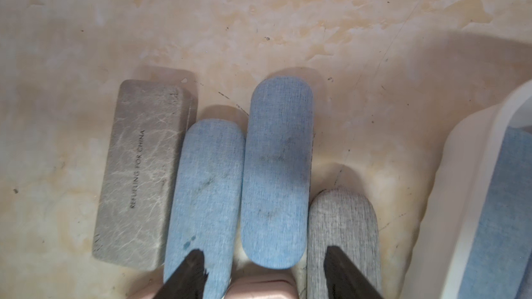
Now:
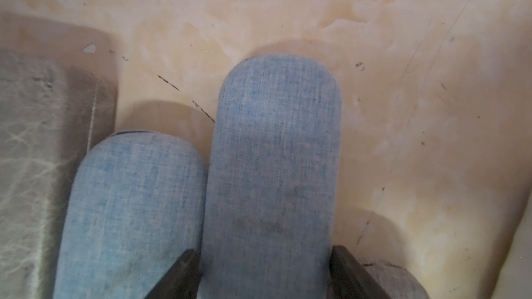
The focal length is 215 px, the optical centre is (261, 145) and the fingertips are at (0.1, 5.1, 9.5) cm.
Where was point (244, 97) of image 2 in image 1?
[264, 97]
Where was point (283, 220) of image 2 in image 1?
[283, 154]
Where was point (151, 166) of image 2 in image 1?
[219, 132]
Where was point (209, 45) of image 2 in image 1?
[245, 74]
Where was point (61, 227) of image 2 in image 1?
[178, 162]
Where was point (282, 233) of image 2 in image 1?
[283, 161]
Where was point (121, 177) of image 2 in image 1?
[206, 137]
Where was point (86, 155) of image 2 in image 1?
[188, 129]
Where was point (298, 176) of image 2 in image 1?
[290, 132]
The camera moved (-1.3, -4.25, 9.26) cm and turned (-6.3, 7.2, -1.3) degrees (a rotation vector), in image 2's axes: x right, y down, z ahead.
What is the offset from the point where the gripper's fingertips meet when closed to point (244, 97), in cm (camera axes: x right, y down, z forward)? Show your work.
In image 1: (264, 97)
Lens distortion: small, but non-square pixels can throw off triangulation
Depth by eye ≈ 9.7 cm
Right of the camera ≈ -0.7 cm
Down from the camera ≈ -2.0 cm
Offset = (right, down, depth) − fingertips = (-0.7, -2.0, 9.7) − (0.1, 5.1, 9.5) = (-0.8, -7.1, 0.2) cm
If I closed now, would that point be between the fingertips? no
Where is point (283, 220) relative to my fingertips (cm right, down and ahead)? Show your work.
In image 1: (283, 154)
Lens distortion: small
Without the rotation = (283, 154) rotated by (6.3, -7.2, 1.3) degrees = (256, 131)
Disparity in y = 131 − 220 = -89 px
Pixels from centre = 131 − 145 = -14 px
Depth = (focal length × move down − pixels from centre × move ahead) / disparity = (215 × (-4.25) − (-14) × 9.26) / (-89) = (-913.75 − (-129.64)) / (-89) = -784.11 / (-89) = 8.8 cm
Right of the camera ≈ 0.9 cm
Down from the camera ≈ 2.9 cm
Offset = (right, down, depth) − fingertips = (0.9, 2.9, 8.8) − (0.1, 5.1, 9.5) = (0.8, -2.2, -0.7) cm
If I closed now, would that point be between the fingertips? no
